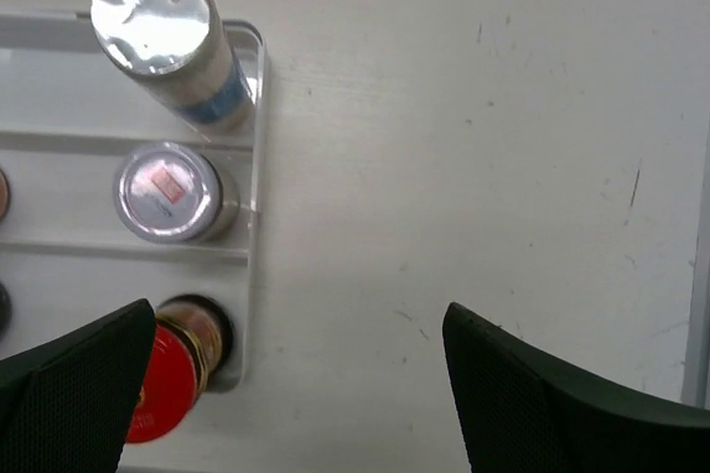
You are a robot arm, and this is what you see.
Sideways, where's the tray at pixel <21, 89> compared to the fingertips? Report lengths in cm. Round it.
Left: 23 cm
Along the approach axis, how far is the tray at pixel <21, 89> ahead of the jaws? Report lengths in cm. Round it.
26 cm
